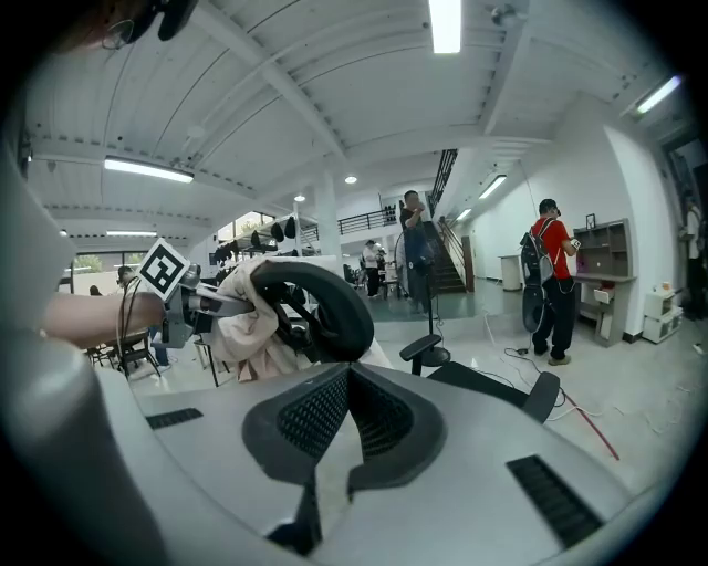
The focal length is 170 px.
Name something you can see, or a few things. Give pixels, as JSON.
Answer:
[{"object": "garment", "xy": [246, 322]}]

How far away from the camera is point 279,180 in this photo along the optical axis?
257.6 centimetres

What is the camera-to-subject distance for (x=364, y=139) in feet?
6.380

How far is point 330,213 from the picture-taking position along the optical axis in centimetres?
230.1

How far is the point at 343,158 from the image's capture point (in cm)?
208.6

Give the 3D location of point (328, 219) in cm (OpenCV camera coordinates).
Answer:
(-36.7, -88.2, 230.5)

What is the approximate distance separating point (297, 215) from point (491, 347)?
2864 millimetres

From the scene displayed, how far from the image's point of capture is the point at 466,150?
2.093 metres

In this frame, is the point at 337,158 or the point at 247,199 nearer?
the point at 337,158

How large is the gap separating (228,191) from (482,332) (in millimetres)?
4516

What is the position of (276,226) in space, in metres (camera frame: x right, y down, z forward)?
(-0.993, -0.701, 1.975)

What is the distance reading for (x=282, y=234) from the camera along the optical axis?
201.9cm

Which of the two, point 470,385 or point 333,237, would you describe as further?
point 333,237

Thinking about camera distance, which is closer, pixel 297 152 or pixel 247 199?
pixel 297 152

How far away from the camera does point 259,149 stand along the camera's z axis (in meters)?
1.770

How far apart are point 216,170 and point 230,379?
2.950 meters

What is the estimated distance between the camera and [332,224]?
2.332m

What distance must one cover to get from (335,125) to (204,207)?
3203 millimetres
